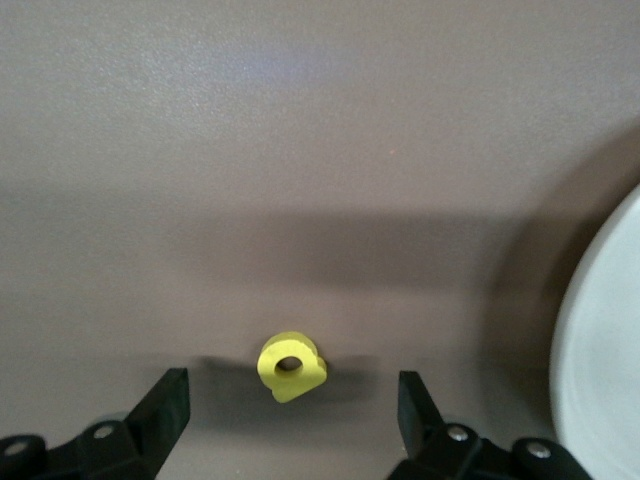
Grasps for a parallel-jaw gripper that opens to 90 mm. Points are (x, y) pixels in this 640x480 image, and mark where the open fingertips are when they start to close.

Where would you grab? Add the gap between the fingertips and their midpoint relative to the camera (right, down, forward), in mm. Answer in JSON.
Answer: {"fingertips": [[241, 387], [339, 336]], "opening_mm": 47, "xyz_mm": [-13, 50, 161]}

